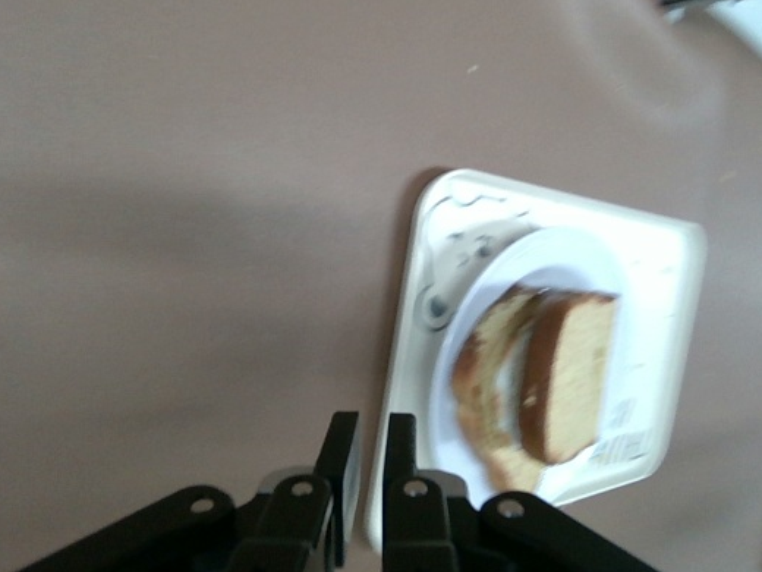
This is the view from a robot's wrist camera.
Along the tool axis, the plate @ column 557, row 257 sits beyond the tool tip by 0.303 m.
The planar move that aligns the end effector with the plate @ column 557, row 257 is 0.130 m right and 0.032 m up.
